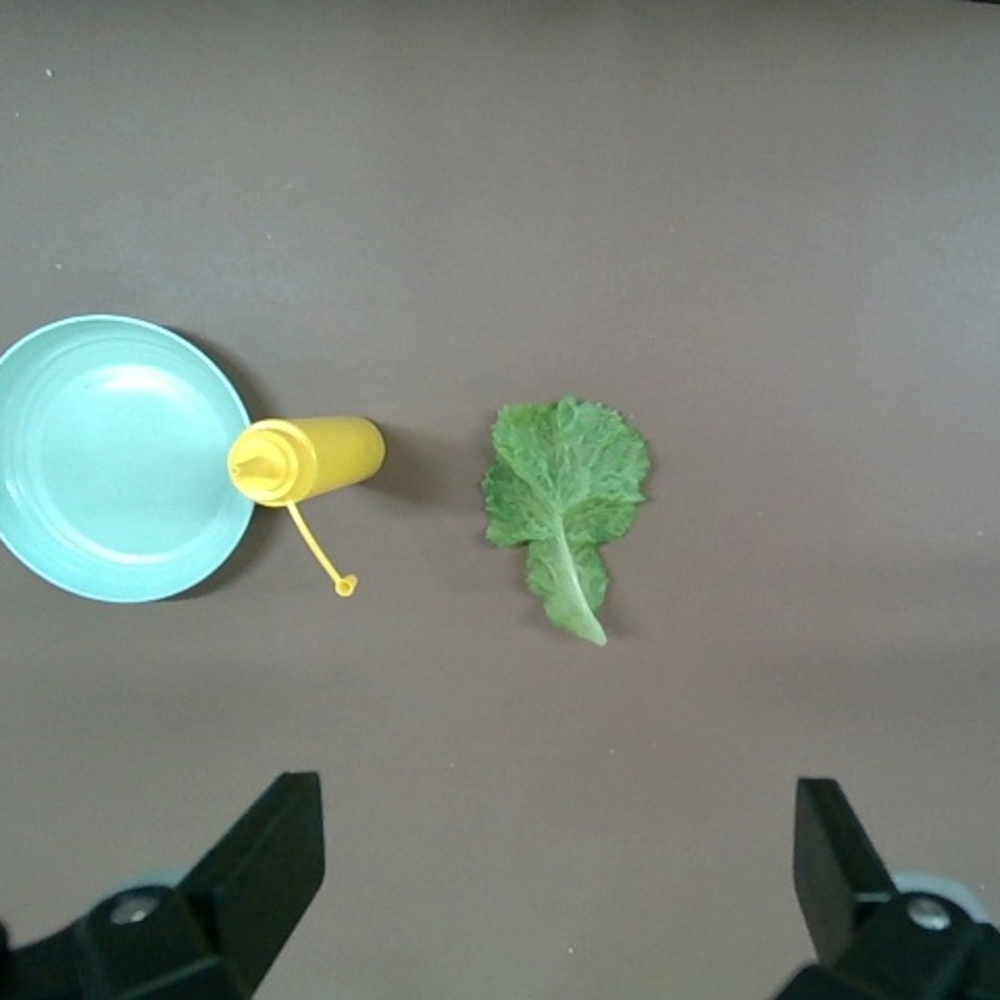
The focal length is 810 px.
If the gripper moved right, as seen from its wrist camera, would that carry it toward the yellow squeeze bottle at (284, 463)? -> No
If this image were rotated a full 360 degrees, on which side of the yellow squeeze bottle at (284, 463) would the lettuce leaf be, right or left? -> Right
